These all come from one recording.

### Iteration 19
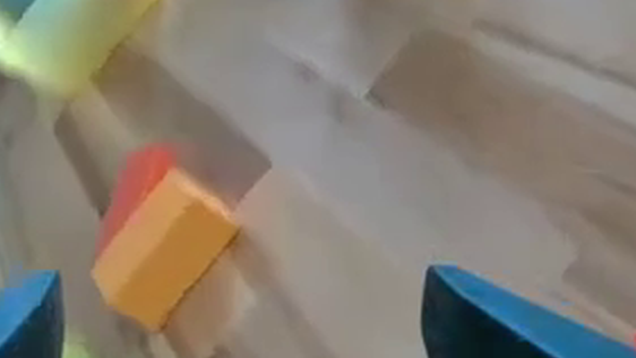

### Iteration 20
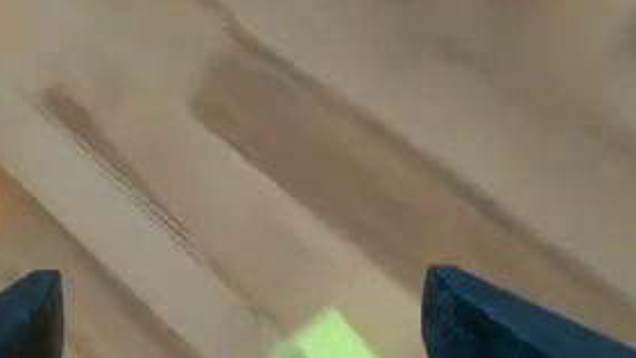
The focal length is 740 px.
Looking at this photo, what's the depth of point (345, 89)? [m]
0.247 metres

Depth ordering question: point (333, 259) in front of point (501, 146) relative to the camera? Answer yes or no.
no

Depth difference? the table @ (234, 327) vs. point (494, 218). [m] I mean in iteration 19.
0.043 metres

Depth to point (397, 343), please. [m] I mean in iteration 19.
0.245 metres

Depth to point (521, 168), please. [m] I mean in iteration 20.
0.232 metres

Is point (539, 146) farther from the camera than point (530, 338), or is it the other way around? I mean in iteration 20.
point (539, 146)

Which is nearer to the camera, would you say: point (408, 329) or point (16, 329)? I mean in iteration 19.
point (16, 329)

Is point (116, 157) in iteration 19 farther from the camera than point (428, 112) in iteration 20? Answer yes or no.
yes

